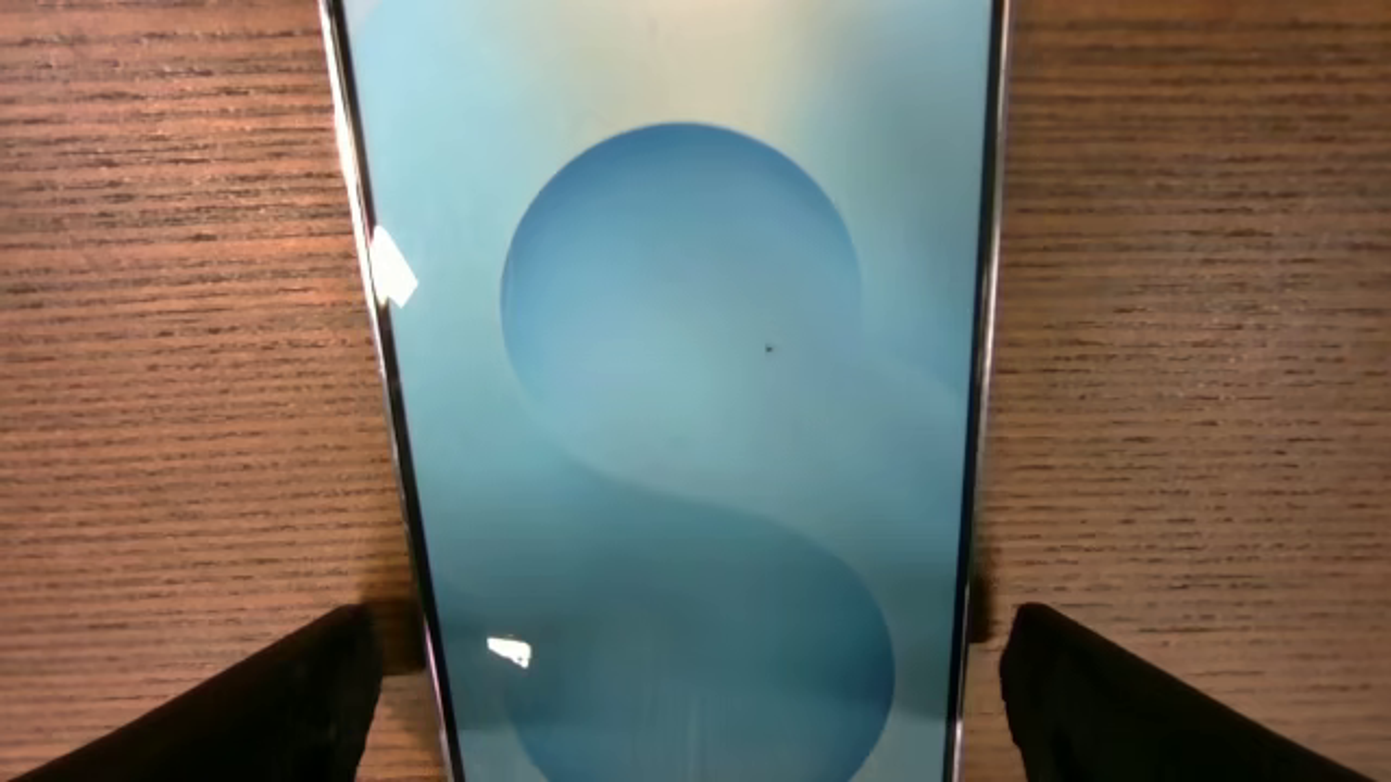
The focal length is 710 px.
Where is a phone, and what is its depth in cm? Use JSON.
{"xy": [674, 187], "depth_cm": 7.8}
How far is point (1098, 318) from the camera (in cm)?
9.1
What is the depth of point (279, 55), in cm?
7.9
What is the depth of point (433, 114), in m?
0.08
